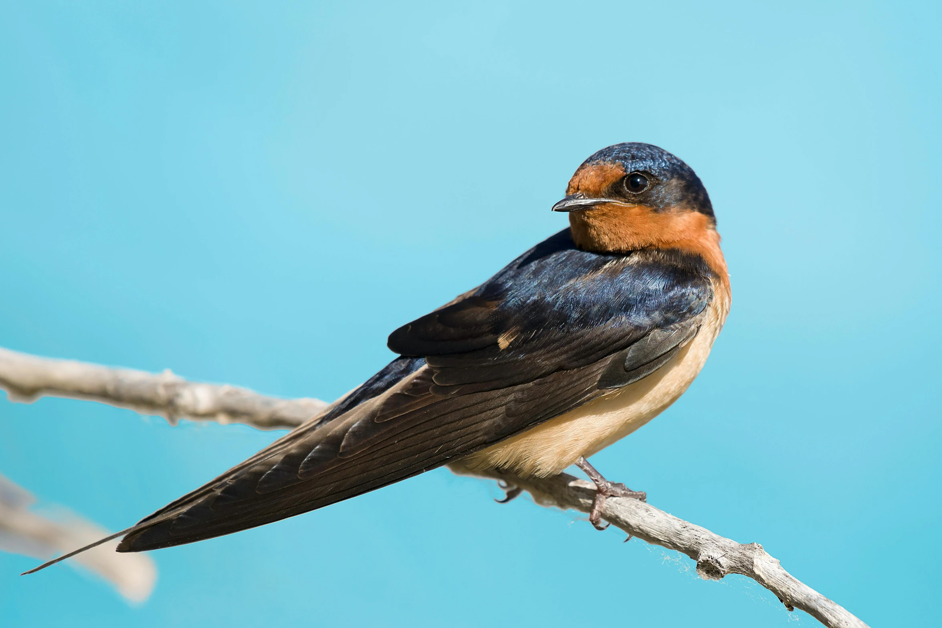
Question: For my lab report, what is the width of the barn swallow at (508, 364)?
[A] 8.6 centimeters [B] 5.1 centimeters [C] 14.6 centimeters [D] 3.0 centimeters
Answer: [B]

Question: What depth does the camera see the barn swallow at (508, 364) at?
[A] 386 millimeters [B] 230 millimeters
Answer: [B]

